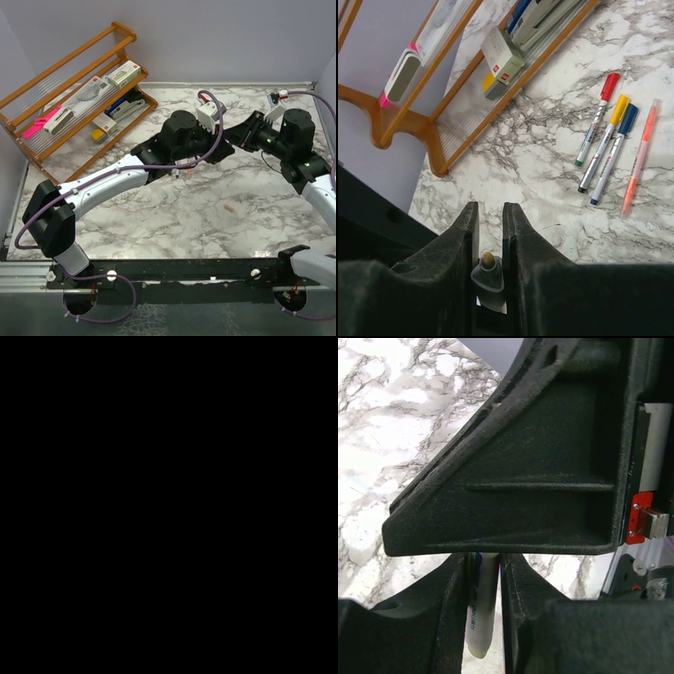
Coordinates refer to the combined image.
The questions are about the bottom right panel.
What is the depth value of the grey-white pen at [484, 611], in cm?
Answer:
It's about 12.5 centimetres away.
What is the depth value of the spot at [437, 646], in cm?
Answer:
It's about 8.1 centimetres away.
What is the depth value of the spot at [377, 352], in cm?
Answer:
It's about 48.2 centimetres away.
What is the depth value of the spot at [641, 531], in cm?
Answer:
It's about 10.6 centimetres away.
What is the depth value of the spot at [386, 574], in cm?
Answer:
It's about 36.0 centimetres away.
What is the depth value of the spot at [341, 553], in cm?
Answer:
It's about 34.7 centimetres away.
